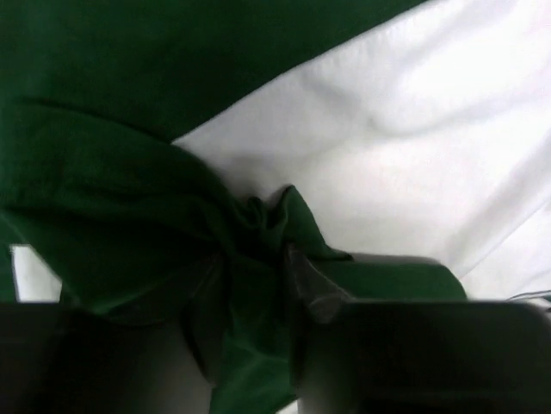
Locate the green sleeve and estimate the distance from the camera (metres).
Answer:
[112, 225], 0.126 metres

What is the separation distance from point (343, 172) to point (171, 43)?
0.080 m

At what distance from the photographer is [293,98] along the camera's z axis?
0.414 ft

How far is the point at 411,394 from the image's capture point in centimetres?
3.0

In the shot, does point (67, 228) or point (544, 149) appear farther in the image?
point (544, 149)

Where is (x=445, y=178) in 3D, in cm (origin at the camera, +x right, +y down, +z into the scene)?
(7.7, -1.4, 14.6)

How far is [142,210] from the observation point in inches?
4.89

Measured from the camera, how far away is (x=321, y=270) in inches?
5.73

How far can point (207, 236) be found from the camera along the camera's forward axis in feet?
0.429

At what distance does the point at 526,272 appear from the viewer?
176 mm

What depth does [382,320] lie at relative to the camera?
0.034m

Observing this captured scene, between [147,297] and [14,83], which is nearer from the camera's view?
[147,297]

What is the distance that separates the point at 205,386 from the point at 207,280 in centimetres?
2.8

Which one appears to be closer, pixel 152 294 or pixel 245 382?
pixel 152 294

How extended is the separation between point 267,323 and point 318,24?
0.374 feet

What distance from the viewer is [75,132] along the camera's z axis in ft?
0.379

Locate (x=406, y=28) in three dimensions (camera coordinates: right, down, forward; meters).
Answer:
(0.048, -0.064, 0.117)

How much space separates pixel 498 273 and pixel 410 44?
0.419 feet
